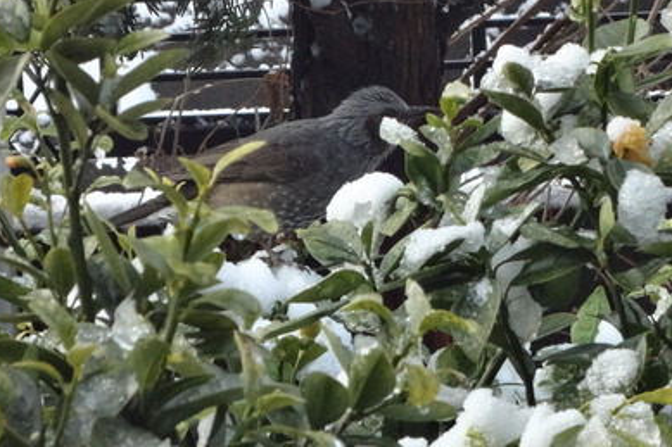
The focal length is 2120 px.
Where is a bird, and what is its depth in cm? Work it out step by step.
Location: (299, 159)
Endpoints: (116, 225), (431, 107)
Span in pixels = √((431 − 116)² + (225 − 107)²) = 336 px
Physical span ≈ 26.0 cm
Depth = focal length × physical span ÷ span in pixels = 2120 × 26.0 ÷ 336 = 164.0 cm
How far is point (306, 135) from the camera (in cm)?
159.3
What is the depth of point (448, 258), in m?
0.85
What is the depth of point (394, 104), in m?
1.54
